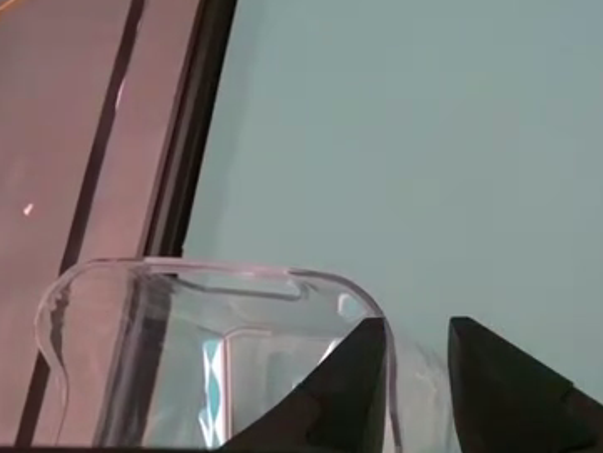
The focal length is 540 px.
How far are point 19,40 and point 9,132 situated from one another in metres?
0.427

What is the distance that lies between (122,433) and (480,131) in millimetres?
271

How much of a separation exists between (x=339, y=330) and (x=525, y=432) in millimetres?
230

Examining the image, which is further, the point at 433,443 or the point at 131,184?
the point at 131,184

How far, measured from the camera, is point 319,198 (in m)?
0.325

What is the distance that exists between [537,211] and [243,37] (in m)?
0.249

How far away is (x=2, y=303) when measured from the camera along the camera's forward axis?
1.865 metres

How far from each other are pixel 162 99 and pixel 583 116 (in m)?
1.679

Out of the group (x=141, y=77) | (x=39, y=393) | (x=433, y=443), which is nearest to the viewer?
(x=433, y=443)

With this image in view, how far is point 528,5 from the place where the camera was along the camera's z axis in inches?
11.60

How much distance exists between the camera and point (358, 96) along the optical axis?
0.334 metres

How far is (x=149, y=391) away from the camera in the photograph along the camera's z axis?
0.338 m

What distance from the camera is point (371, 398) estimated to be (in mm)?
70

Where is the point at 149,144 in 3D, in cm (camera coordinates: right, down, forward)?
(-46.6, -25.3, 175.9)

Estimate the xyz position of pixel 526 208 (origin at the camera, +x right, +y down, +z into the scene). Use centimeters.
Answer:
(11.4, -0.9, 26.1)

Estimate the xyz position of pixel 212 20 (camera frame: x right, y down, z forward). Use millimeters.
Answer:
(-63, -148, 406)

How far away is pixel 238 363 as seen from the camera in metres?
0.316

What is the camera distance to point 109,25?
2056 millimetres

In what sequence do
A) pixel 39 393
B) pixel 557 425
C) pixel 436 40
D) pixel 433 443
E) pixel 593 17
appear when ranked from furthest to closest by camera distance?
1. pixel 39 393
2. pixel 436 40
3. pixel 593 17
4. pixel 433 443
5. pixel 557 425

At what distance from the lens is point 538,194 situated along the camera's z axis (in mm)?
260

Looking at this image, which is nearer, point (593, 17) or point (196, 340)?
point (593, 17)

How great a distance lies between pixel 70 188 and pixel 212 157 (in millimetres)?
1652

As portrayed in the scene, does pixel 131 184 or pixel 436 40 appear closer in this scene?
pixel 436 40
